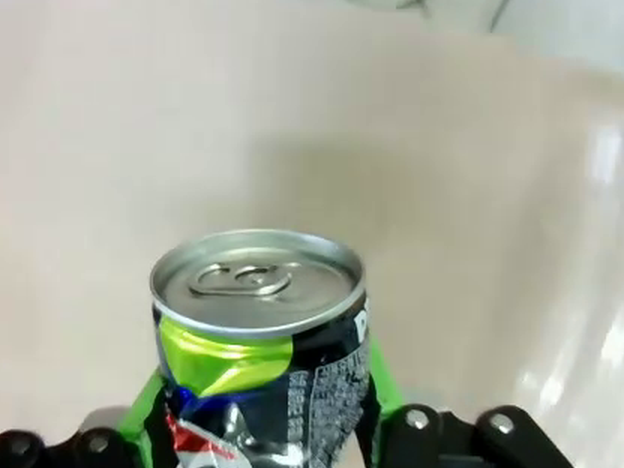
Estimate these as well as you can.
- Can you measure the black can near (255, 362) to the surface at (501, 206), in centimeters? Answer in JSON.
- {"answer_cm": 11.3}
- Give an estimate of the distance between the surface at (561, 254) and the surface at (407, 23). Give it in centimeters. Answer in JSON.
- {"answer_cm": 9.7}
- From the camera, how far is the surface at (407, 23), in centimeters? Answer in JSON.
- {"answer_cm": 15.9}
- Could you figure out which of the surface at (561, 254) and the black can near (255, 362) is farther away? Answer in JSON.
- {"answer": "surface at (561, 254)"}
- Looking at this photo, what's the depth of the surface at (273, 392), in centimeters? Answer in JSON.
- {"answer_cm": 10.2}
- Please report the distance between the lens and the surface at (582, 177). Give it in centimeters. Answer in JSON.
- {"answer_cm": 17.4}
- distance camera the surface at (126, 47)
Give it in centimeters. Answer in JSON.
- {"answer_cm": 15.6}
